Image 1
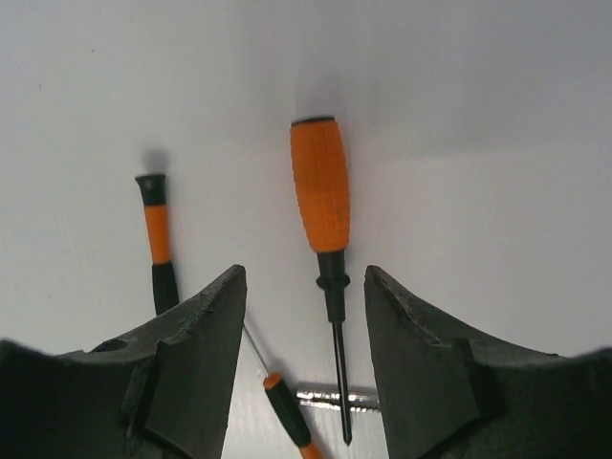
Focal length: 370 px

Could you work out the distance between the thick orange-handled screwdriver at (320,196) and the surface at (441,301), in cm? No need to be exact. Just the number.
9
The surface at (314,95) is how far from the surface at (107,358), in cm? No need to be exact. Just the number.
16
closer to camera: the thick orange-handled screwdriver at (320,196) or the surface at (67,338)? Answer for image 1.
thick orange-handled screwdriver at (320,196)
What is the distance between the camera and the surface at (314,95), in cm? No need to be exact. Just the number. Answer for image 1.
19
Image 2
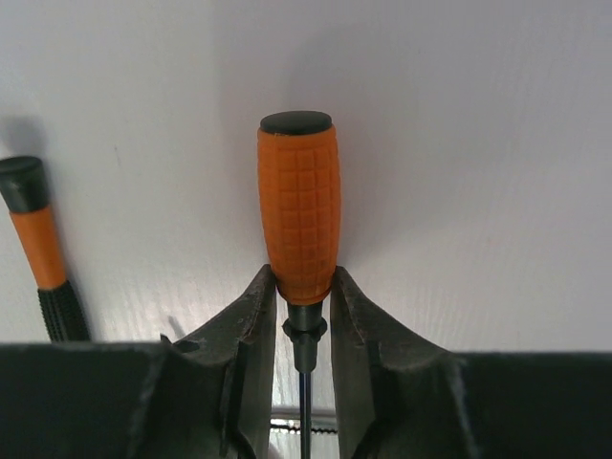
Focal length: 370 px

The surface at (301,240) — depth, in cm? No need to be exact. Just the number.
12
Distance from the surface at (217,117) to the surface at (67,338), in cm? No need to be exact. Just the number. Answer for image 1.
17
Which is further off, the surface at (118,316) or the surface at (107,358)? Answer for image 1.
surface at (118,316)
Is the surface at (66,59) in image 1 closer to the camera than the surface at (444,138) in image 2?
no
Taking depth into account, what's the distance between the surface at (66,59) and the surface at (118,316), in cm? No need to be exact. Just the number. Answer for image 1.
15
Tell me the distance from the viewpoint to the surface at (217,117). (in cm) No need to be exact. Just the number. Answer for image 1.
20
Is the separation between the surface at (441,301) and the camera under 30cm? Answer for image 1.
yes
